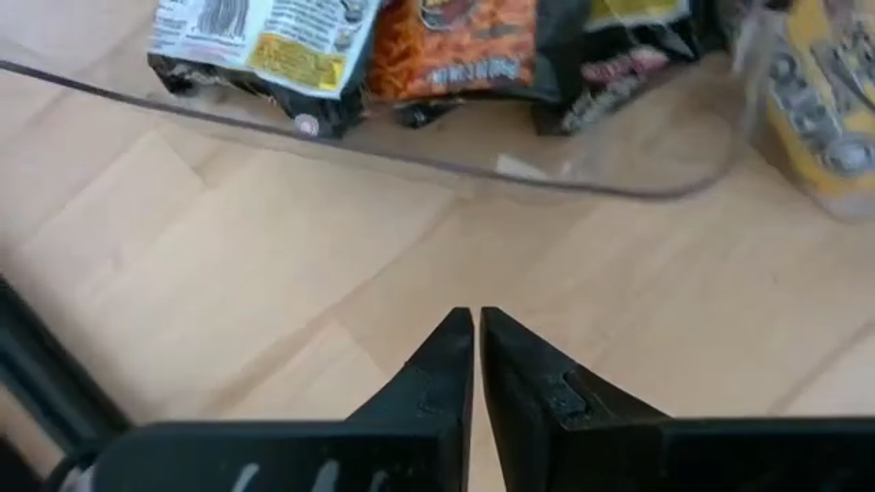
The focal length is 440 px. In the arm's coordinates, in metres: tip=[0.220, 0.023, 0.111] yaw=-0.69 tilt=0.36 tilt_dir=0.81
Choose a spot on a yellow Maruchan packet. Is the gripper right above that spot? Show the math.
Yellow Maruchan packet: pixel (822, 77)
Going straight down, the gripper lands at: (455, 290)
Gap right in the image ≈ 0.161 m
Gap up in the image ≈ 0.096 m
Image right, in the arm's axes = (cos(yaw), sin(yaw)) = (cos(-0.69), sin(-0.69)) = (0.771, -0.637)
Image up, in the arm's axes = (-sin(yaw), cos(yaw)) = (0.637, 0.771)
Move = gap right × image right + gap up × image up = 0.161 × (0.771, -0.637) + 0.096 × (0.637, 0.771) = (0.185, -0.029) m
Target = tip + move = (0.220, 0.023) + (0.185, -0.029) = (0.405, -0.006) m
Distance to move = √(0.185² + (-0.029)²) = 0.187 m
Lined up (within 0.02 m)? 0.187 ≥ 0.02, so no
